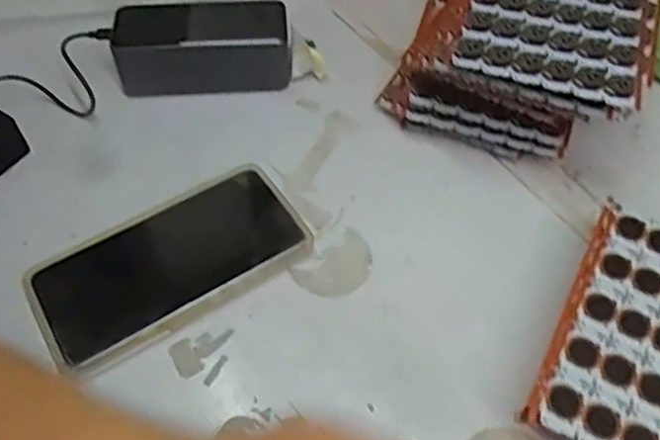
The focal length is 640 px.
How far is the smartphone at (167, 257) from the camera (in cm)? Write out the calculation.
Opposite edges: (40, 332), (292, 207)
True size across the line of sight ≈ 17.6 cm
Size in the image = sqrt((292 - 40)^2 + (332 - 207)^2) = 281 px
Distance from the camera = focal length * true size / size in the image = 640 * 17.6 / 281 = 40.1 cm
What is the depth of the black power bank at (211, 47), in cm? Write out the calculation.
Opposite edges: (111, 53), (291, 45)
True size across the line of sight ≈ 13.9 cm
Size in the image = sqrt((291 - 111)^2 + (53 - 45)^2) = 180 px
Distance from the camera = focal length * true size / size in the image = 640 * 13.9 / 180 = 49.4 cm
